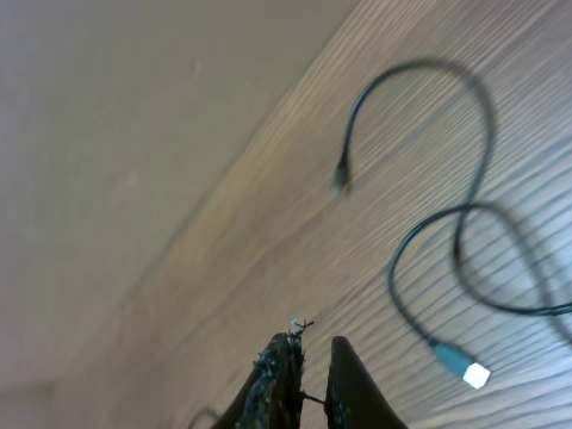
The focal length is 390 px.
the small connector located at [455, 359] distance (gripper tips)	0.24 m.
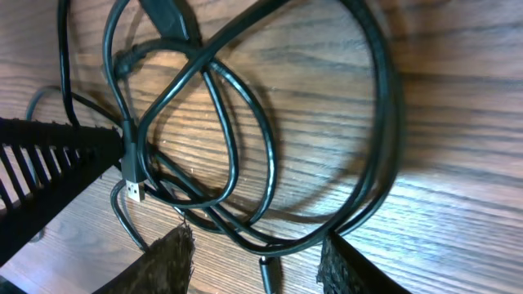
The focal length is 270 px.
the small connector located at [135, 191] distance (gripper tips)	0.10 m.
